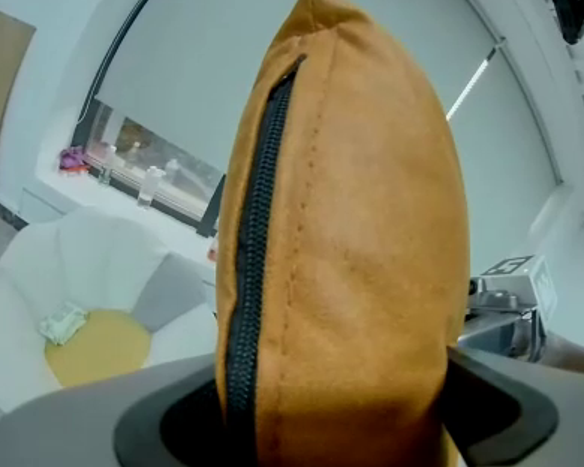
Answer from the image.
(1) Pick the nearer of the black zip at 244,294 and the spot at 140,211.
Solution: The black zip at 244,294.
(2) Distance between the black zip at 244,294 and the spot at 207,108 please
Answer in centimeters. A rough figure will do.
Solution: Approx. 125 centimeters.
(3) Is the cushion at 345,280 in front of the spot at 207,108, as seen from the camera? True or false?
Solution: True.
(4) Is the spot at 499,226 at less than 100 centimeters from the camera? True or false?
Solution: False.
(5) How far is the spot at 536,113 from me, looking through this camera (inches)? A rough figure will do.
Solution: Approx. 42 inches.
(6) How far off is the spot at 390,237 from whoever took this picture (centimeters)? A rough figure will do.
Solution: Approx. 6 centimeters.
